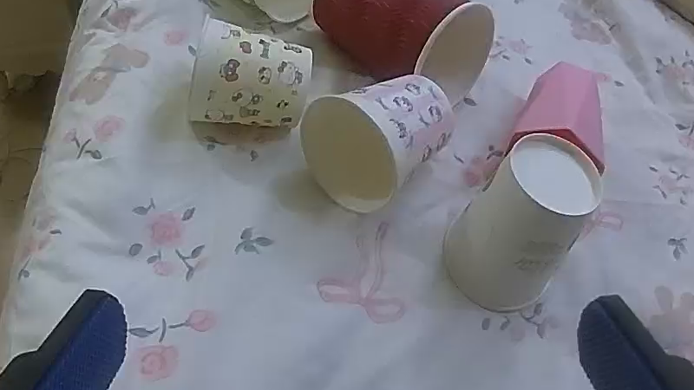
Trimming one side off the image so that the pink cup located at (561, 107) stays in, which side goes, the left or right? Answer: Left
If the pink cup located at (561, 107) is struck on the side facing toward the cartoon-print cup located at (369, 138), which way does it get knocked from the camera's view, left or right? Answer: Right
